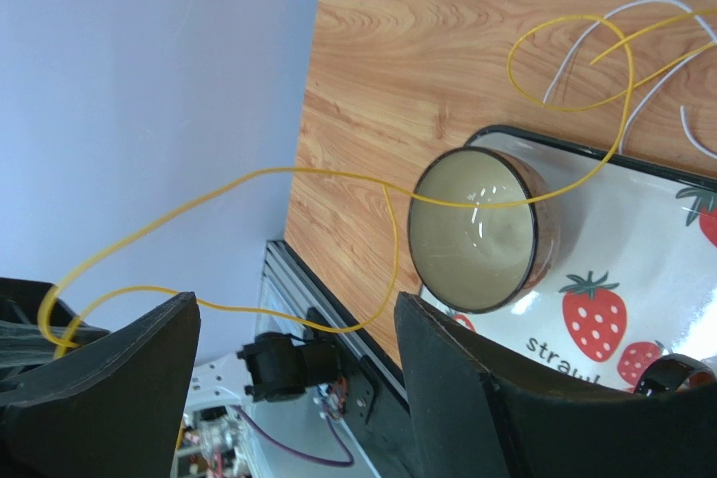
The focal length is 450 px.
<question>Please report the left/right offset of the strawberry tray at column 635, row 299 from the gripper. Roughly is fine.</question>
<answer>Roughly 23 centimeters to the right.</answer>
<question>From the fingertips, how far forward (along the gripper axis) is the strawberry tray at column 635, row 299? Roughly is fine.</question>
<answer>Roughly 8 centimeters.</answer>
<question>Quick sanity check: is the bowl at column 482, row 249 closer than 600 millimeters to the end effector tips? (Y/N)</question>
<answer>Y</answer>
